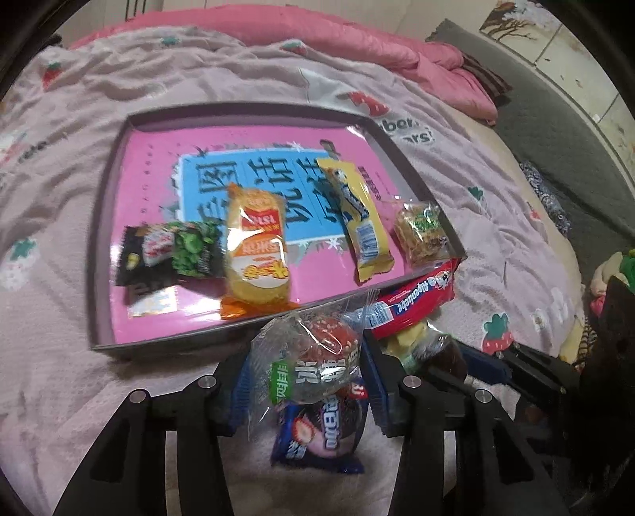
blue Oreo pack position in the image:
(323, 436)
